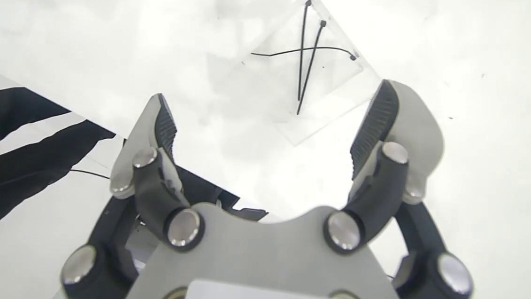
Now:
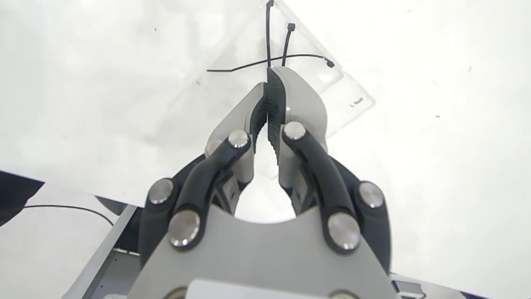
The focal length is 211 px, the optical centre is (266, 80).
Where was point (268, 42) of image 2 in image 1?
[303, 34]
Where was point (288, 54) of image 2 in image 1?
[318, 46]
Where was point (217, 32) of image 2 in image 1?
[264, 23]
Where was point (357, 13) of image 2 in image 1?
[378, 16]
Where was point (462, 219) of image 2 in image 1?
[477, 230]
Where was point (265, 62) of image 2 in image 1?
[299, 51]
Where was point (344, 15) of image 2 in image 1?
[368, 17]
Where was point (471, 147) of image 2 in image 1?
[486, 152]
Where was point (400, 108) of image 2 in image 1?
hidden
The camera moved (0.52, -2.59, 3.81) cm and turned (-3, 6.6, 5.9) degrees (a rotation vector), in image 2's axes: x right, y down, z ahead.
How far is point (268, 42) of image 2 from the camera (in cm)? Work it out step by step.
In image 1: (303, 34)
Lens distortion: small
With the camera's turn undone = (303, 34) rotated by (3, -6.6, -5.9) degrees = (273, 21)
Disparity in y = 21 − 42 = -21 px
Pixels from centre = 21 − 80 = -59 px
Depth = (focal length × move down − pixels from centre × move ahead) / disparity = (211 × (-2.59) − (-59) × 3.81) / (-21) = (-546.49 − (-224.79)) / (-21) = -321.7 / (-21) = 15.3 cm
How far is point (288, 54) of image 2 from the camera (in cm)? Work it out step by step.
In image 1: (318, 46)
Lens distortion: small
With the camera's turn undone = (318, 46) rotated by (3, -6.6, -5.9) degrees = (289, 31)
Disparity in y = 31 − 54 = -23 px
Pixels from centre = 31 − 80 = -49 px
Depth = (focal length × move down − pixels from centre × move ahead) / disparity = (211 × (-2.59) − (-49) × 3.81) / (-23) = (-546.49 − (-186.69)) / (-23) = -359.8 / (-23) = 15.6 cm
